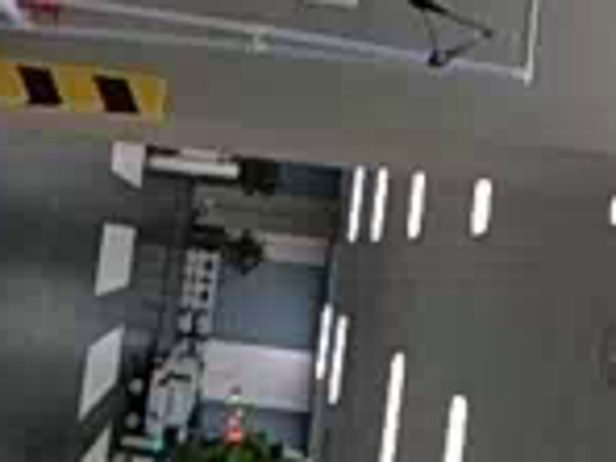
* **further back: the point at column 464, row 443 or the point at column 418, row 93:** the point at column 464, row 443
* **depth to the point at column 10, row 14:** 1.89 m
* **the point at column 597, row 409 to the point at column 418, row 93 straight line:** 2.72 m
